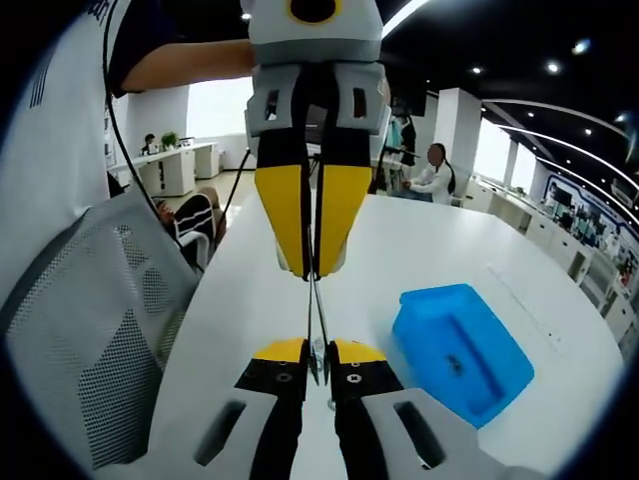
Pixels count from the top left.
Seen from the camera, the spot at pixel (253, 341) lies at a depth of 7.9 inches.
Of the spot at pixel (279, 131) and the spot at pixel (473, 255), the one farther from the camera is the spot at pixel (473, 255).
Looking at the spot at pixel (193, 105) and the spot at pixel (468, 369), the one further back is the spot at pixel (193, 105).
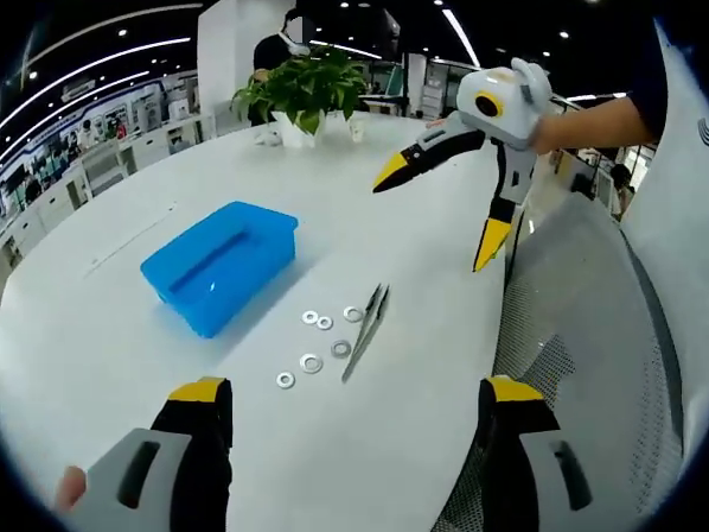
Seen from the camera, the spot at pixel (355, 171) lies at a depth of 22.0 inches.
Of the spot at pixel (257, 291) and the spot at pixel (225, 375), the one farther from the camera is the spot at pixel (257, 291).
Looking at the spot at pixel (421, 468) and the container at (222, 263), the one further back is the container at (222, 263).
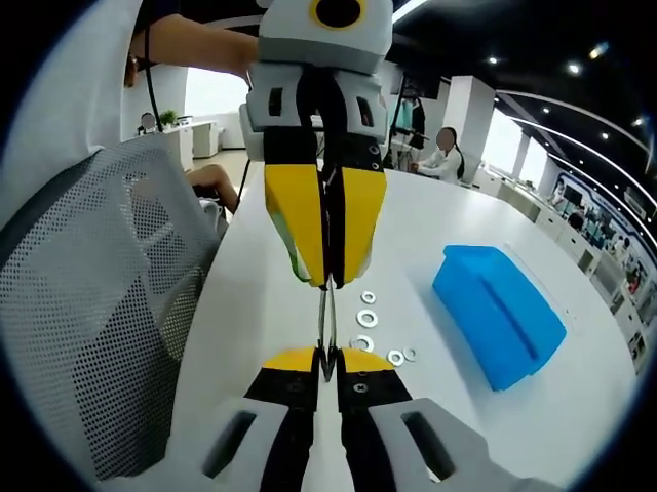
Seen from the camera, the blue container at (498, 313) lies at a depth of 5.6 inches.
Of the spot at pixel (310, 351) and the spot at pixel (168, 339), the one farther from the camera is the spot at pixel (168, 339).
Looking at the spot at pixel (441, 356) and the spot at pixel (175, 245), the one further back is the spot at pixel (175, 245).
